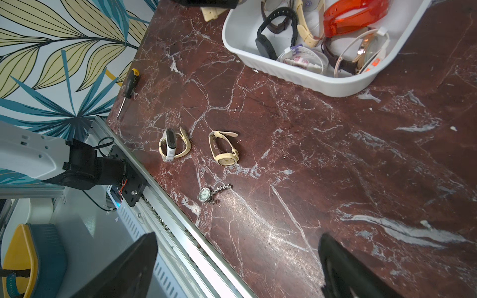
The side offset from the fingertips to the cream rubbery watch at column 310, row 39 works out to 11 centimeters to the right.
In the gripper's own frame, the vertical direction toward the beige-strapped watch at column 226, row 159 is down.
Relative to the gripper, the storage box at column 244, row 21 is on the right.
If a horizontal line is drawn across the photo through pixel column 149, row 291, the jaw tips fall above it.
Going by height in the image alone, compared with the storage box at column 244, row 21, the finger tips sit lower.
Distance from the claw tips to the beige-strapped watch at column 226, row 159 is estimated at 19 centimeters.
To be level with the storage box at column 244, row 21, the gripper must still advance 31 centimeters.
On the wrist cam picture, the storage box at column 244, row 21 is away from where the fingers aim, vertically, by 14 centimeters up.
